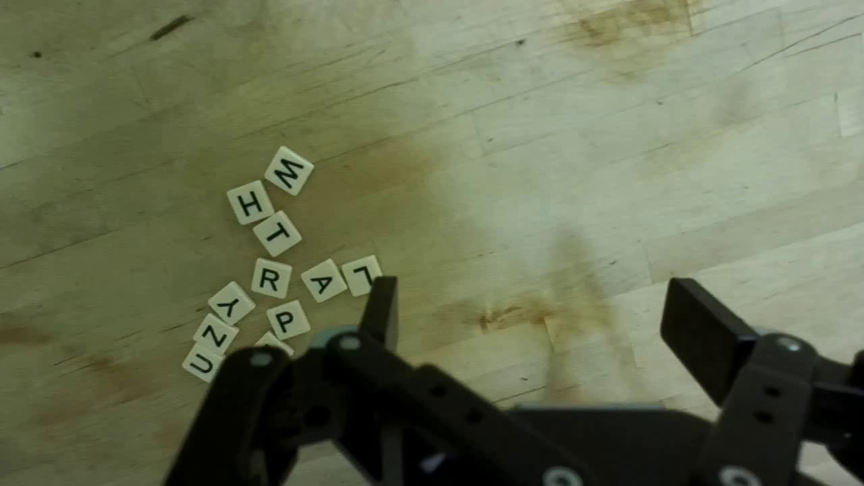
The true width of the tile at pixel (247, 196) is 2cm.
